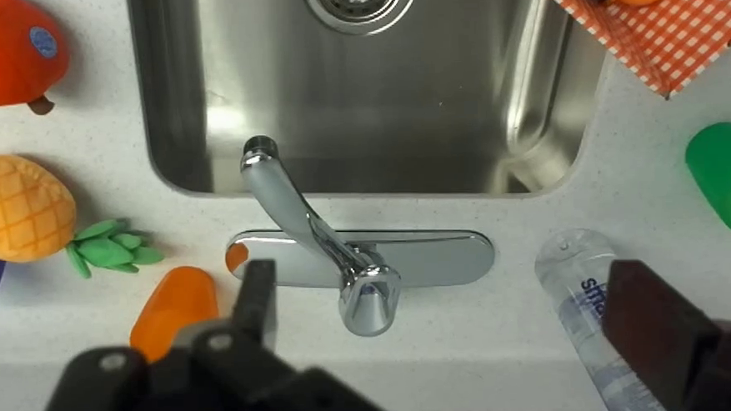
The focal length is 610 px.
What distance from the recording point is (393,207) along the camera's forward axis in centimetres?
57.0

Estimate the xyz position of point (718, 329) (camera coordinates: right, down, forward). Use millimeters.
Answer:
(70, 25, 128)

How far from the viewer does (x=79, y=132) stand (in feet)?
1.640

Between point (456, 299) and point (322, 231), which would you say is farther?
point (456, 299)

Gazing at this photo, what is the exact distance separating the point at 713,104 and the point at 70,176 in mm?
557

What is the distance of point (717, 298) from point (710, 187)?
0.188 m

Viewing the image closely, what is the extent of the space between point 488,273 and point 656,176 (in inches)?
6.94

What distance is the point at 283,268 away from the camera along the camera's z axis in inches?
22.83

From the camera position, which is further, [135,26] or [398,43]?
[398,43]

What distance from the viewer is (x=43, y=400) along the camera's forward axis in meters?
0.623

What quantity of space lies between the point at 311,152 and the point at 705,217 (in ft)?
1.306

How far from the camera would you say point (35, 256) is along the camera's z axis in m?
0.476

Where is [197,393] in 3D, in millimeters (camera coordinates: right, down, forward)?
(-31, 34, 110)

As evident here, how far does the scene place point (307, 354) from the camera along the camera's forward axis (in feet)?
2.170

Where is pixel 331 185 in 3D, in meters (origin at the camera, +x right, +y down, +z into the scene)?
(-0.037, -0.021, 0.643)

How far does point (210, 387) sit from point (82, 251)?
1.493ft

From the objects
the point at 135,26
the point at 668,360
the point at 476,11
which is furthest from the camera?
the point at 476,11

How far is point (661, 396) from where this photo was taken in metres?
0.138

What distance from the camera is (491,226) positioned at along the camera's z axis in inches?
23.26

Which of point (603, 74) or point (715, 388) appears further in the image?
point (603, 74)

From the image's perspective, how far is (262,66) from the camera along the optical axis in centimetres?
63.7

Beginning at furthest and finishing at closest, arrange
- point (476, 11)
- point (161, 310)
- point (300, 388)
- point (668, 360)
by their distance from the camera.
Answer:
point (476, 11), point (161, 310), point (668, 360), point (300, 388)

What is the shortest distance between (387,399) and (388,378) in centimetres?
2.4
